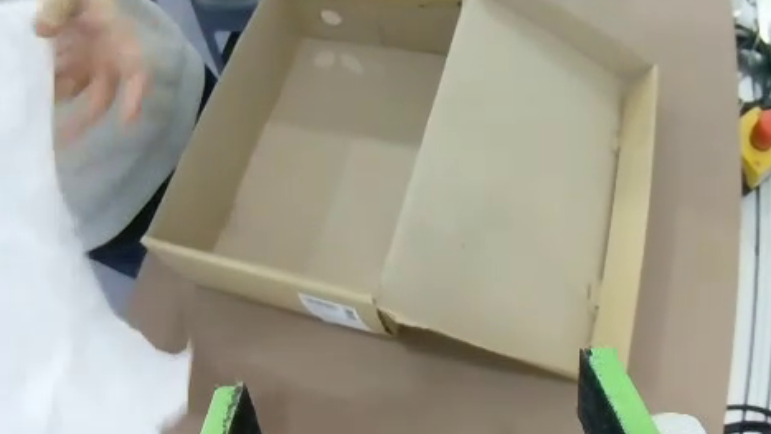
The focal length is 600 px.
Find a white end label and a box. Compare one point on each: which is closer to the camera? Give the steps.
White end label: at (349, 312), depth ≈ 49.1 cm
Box: at (345, 213), depth ≈ 60.0 cm
Comparison: 49.1 < 60.0
Answer: white end label
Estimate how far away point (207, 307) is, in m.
0.57
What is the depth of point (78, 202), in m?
0.63
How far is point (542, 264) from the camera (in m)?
0.52
